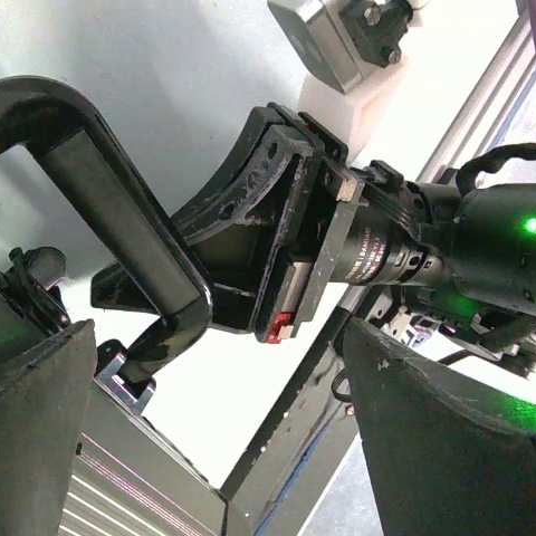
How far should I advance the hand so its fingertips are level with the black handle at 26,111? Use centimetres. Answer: 5.5 cm.
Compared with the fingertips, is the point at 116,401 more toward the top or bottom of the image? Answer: Bottom.
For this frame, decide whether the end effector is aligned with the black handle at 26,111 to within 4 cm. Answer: No.
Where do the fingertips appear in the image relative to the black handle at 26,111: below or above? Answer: Below.
